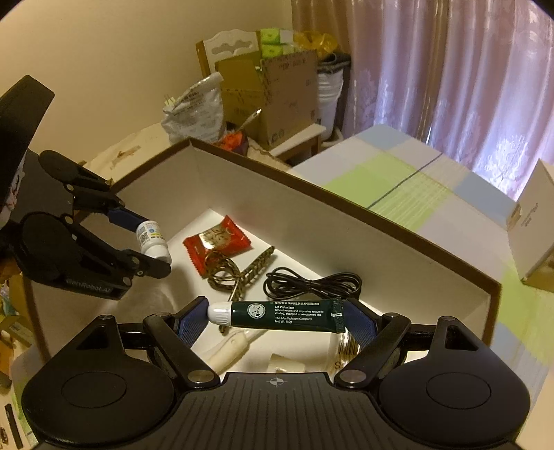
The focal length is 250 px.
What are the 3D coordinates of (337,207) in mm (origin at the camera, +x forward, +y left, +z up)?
(197, -48, 25)

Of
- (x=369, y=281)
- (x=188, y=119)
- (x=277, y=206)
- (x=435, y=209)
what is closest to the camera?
(x=369, y=281)

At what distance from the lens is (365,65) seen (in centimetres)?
113.6

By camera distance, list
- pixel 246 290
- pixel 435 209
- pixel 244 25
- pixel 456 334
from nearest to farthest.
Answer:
pixel 456 334
pixel 246 290
pixel 435 209
pixel 244 25

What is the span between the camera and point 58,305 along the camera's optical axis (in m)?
0.198

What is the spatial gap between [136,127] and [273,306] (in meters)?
1.557

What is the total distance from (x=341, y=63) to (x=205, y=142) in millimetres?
1239

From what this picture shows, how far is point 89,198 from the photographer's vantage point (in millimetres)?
179

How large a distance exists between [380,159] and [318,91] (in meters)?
0.938

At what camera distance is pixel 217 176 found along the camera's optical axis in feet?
0.943

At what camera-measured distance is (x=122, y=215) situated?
211 mm

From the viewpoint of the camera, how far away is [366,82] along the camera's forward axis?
1.211 meters

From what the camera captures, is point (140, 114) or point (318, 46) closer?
point (318, 46)

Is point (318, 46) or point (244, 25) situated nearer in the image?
point (318, 46)

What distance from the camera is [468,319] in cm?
15.8

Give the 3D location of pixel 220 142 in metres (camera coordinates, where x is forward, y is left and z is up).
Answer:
(0.941, 0.212, 0.377)

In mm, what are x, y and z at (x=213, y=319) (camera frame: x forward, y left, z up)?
(132, 33, -43)

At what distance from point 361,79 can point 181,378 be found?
1587 mm

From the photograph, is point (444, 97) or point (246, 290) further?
point (444, 97)

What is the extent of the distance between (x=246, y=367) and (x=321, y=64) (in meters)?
1.322

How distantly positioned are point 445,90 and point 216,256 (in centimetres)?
129.2

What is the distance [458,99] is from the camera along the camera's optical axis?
34.45 inches

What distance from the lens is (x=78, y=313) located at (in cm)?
22.8
